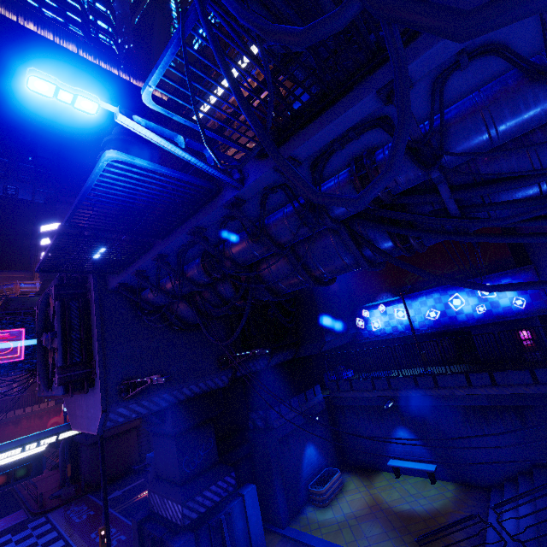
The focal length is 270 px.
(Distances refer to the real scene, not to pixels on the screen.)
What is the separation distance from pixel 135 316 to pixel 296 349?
12018 mm

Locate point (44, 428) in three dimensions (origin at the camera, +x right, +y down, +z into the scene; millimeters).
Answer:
(-32671, 22085, 38938)

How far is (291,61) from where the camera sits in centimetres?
495

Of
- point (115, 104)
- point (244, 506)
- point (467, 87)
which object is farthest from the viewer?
point (244, 506)

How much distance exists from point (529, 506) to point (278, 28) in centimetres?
1660

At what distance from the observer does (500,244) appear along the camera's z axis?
18.5 m

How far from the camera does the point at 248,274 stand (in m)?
6.12

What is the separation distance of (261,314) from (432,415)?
35.7 feet

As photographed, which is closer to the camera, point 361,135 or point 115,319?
point 361,135

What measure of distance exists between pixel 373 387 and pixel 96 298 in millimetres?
15626

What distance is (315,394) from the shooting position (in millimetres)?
18172

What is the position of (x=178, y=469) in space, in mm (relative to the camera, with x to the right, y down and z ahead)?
(-3969, 8169, 11391)

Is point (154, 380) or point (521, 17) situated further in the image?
point (154, 380)

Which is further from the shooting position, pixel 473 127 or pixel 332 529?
pixel 332 529

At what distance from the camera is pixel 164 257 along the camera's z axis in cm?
812

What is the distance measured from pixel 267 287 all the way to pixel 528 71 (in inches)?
255

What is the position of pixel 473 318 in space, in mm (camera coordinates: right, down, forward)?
(13704, 3081, 18781)

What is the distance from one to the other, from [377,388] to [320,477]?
6008 mm

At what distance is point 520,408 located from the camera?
1236 centimetres

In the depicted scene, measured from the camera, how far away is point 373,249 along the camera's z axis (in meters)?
5.75

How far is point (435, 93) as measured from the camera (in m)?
4.16

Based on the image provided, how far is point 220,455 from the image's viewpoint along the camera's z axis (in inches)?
535

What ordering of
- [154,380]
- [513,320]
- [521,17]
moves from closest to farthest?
[521,17] < [154,380] < [513,320]
